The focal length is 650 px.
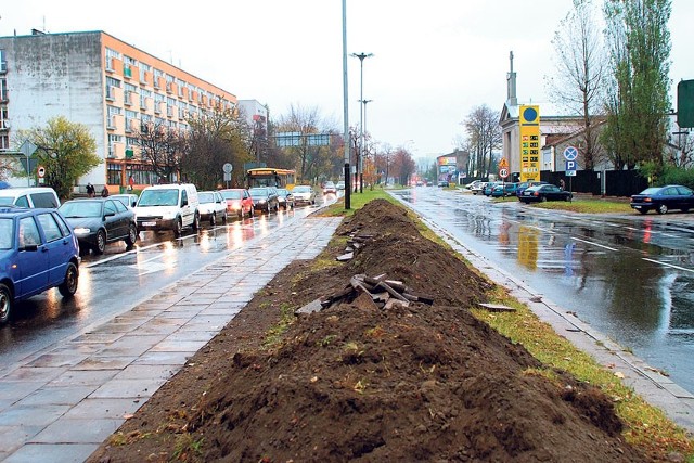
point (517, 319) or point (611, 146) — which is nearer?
point (517, 319)

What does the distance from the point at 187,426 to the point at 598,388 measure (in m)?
3.06

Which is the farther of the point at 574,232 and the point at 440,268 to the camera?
the point at 574,232

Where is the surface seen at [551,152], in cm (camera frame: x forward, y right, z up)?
(7725, 2422, 938)

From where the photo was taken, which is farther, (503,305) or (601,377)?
(503,305)

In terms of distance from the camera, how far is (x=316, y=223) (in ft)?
96.1

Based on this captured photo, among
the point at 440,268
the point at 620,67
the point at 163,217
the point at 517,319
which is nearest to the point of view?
the point at 517,319

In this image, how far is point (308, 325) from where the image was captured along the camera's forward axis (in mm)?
5488

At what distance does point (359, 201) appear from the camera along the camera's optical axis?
49.1 meters

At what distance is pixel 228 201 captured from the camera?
118ft

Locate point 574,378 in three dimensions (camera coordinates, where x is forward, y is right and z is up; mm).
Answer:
(5086, 1772, -1150)

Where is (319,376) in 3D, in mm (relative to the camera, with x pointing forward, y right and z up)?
(4066, -172, -906)

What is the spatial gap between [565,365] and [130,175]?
69.3 meters

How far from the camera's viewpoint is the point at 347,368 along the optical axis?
4.24m

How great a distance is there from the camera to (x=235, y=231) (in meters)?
26.3

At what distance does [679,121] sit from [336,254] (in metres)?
8.44

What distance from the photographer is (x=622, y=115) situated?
4534 centimetres

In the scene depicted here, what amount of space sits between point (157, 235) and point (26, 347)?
18.0 metres

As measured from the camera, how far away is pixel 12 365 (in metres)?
6.94

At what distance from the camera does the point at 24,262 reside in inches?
377

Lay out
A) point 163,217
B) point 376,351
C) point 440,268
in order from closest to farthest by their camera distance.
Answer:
point 376,351
point 440,268
point 163,217

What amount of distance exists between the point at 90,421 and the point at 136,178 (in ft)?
231

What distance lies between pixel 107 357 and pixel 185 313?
2330 millimetres
